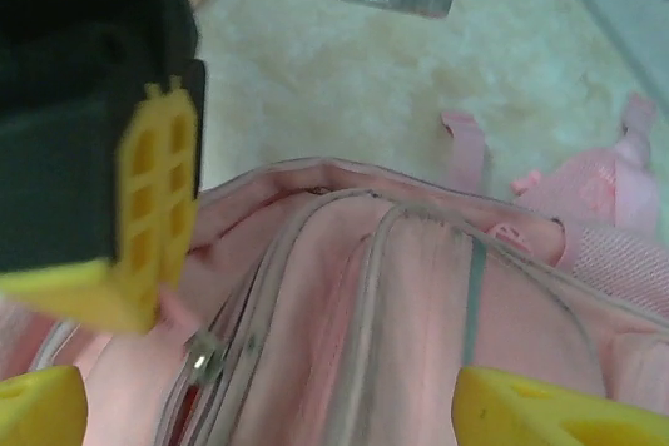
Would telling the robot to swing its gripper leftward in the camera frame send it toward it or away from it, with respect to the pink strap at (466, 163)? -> away from it
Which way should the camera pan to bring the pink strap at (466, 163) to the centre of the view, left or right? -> right
